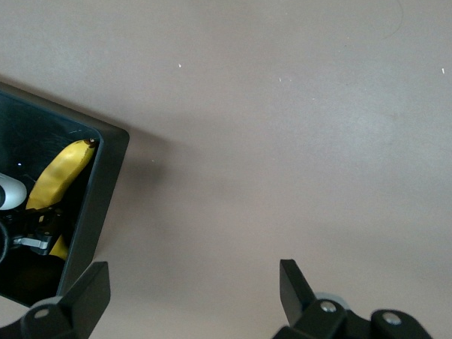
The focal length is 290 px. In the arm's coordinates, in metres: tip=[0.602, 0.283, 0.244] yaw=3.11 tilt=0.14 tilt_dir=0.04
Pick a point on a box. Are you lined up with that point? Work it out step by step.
Box: at (21, 130)
Spot straight below the gripper: (228, 181)
Error right in the image ≈ -0.307 m
Error up in the image ≈ 0.072 m
Image right, in the arm's axes = (cos(yaw), sin(yaw)) = (cos(3.11), sin(3.11)) = (-1.000, 0.032)
Image up, in the arm's axes = (-sin(yaw), cos(yaw)) = (-0.032, -1.000)
Move = error right · image right + error up · image up = -0.307 · (-1.000, 0.032) + 0.072 · (-0.032, -1.000) = (0.305, -0.082) m
New position = tip + move = (0.602, 0.283) + (0.305, -0.082) = (0.907, 0.201) m
Distance to move = √(0.305² + (-0.082)²) = 0.316 m
Lined up (within 0.02 m)? 0.316 ≥ 0.02, so no
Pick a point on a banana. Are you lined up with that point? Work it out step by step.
Banana: at (63, 170)
Spot straight below the gripper: (228, 181)
Error right in the image ≈ -0.206 m
Error up in the image ≈ 0.023 m
Image right, in the arm's axes = (cos(yaw), sin(yaw)) = (cos(3.11), sin(3.11)) = (-1.000, 0.032)
Image up, in the arm's axes = (-sin(yaw), cos(yaw)) = (-0.032, -1.000)
Move = error right · image right + error up · image up = -0.206 · (-1.000, 0.032) + 0.023 · (-0.032, -1.000) = (0.205, -0.030) m
New position = tip + move = (0.602, 0.283) + (0.205, -0.030) = (0.807, 0.253) m
Distance to move = √(0.205² + (-0.030)²) = 0.207 m
Lined up (within 0.02 m)? 0.207 ≥ 0.02, so no
